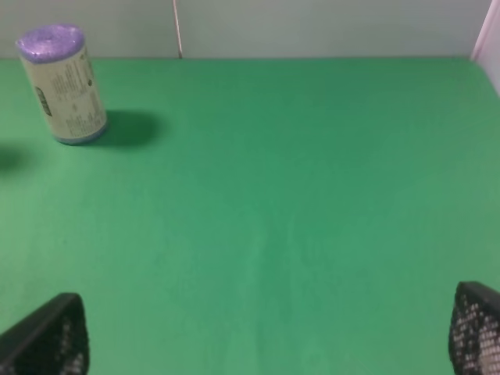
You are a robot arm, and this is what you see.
The approach depth from the fingertips to the purple-lidded beige can is about 35.3 centimetres.
Relative to the jaws, the side-to-side position of the purple-lidded beige can is 18.2 centimetres left.
To line the gripper up with the purple-lidded beige can in its own frame, it must move 2.6 centimetres up.
